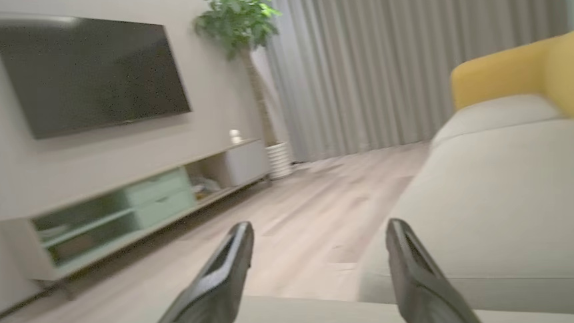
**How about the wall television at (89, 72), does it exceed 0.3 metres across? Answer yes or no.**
yes

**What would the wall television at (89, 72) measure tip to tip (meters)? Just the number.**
1.14

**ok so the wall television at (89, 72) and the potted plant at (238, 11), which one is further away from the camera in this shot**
potted plant

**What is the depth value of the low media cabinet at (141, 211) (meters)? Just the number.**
2.06

